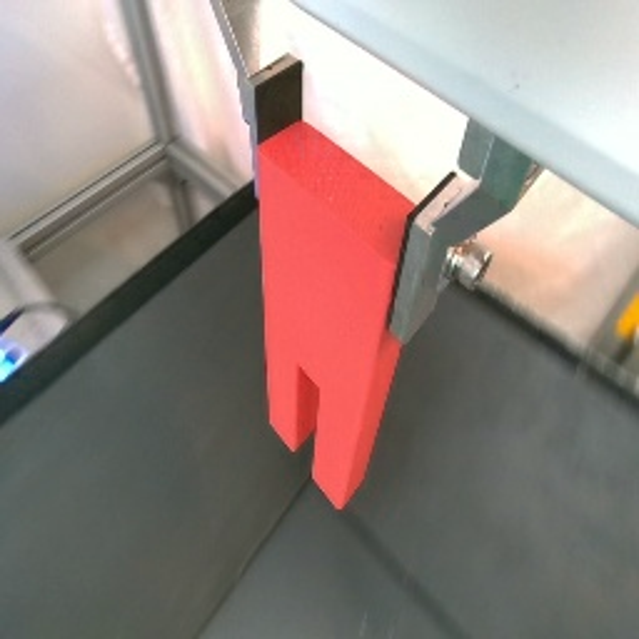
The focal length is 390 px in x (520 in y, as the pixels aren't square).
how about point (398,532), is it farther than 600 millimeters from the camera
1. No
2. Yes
1
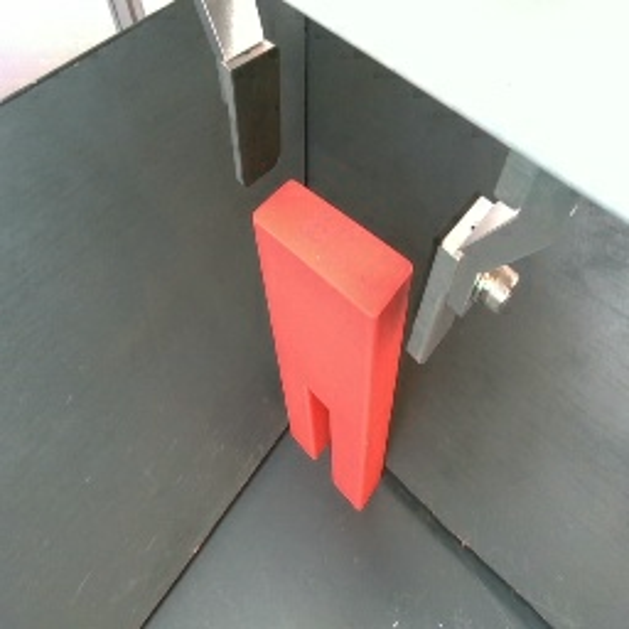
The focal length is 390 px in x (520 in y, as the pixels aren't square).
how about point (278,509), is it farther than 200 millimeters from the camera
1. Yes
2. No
1
